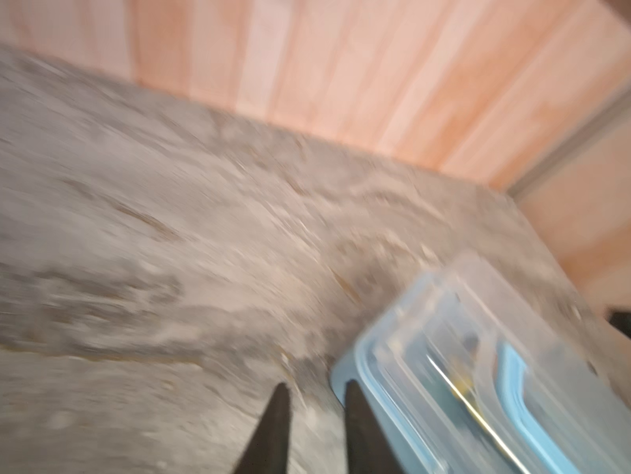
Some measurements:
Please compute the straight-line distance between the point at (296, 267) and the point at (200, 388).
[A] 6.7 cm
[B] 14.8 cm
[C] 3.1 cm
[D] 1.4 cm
B
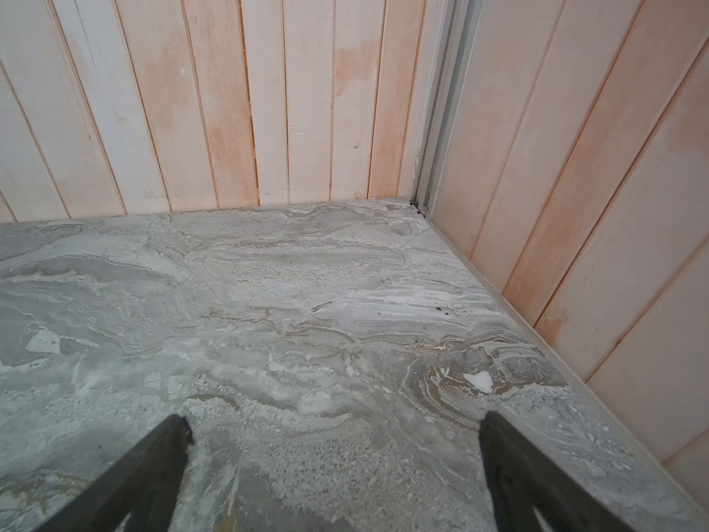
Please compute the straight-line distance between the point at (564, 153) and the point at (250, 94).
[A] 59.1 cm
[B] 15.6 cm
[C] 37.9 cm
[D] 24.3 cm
C
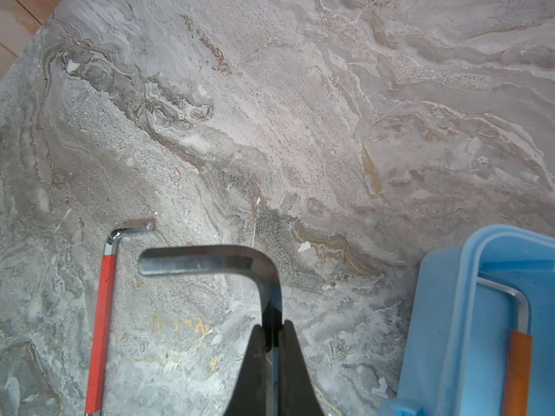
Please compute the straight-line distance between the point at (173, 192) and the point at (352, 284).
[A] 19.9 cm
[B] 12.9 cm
A
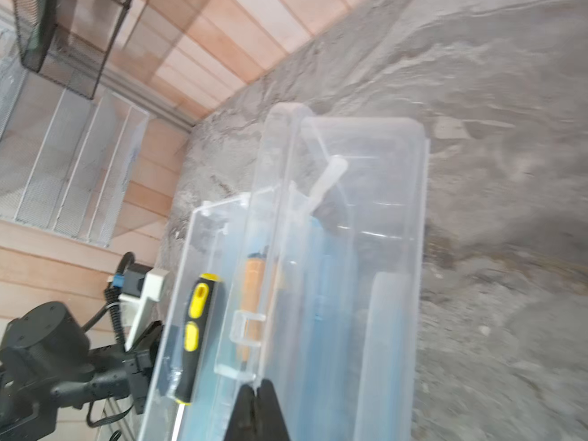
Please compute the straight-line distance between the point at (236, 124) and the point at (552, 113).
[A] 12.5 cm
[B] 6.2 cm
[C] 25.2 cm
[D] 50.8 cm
D
